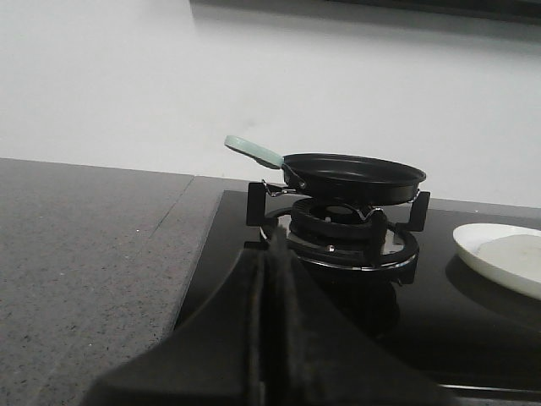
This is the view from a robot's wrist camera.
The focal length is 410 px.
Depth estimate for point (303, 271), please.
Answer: I'd say 0.103 meters.
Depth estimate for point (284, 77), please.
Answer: I'd say 0.701 meters.
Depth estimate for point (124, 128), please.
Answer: I'd say 0.718 meters.
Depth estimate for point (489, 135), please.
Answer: I'd say 0.737 meters.
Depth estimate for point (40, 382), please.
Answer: I'd say 0.235 meters.
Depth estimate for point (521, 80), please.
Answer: I'd say 0.711 meters.
